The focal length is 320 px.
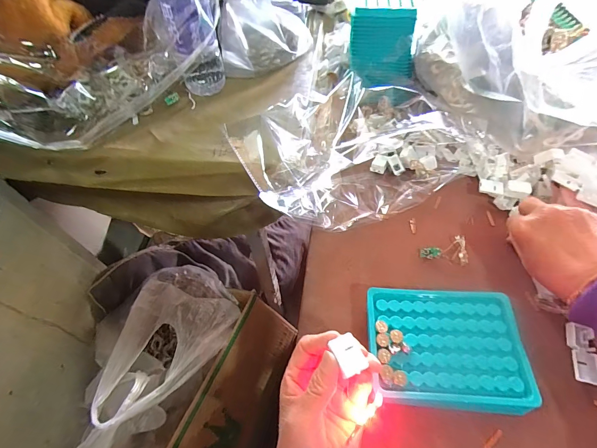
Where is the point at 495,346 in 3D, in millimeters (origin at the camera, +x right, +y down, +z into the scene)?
(174, 108, 286)

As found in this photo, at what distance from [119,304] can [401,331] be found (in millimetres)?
647

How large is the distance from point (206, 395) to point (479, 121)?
0.567 meters

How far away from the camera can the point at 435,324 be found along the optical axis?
0.301m

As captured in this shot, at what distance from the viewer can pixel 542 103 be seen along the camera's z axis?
346 millimetres

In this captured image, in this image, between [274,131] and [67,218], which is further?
[67,218]

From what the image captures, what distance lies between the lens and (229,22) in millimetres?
518

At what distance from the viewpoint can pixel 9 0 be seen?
1.344ft

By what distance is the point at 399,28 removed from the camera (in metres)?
0.472

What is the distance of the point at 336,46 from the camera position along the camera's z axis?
634 millimetres

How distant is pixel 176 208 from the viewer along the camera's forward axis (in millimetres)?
582

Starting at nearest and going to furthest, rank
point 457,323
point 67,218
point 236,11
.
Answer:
point 457,323
point 236,11
point 67,218

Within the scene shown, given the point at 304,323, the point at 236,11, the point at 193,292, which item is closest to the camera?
the point at 304,323

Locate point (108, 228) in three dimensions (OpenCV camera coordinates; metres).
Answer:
(-0.665, 0.016, 1.135)

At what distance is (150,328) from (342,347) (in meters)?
0.336

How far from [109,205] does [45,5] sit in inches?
13.61

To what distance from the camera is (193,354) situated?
435mm

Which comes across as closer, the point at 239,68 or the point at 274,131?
the point at 274,131

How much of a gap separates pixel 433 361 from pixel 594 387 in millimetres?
148

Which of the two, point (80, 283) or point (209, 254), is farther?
point (209, 254)

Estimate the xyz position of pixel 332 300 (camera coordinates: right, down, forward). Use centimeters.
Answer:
(3.7, 8.3, 35.3)

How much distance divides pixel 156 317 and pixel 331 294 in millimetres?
293

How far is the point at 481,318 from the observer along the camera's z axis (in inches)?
11.82
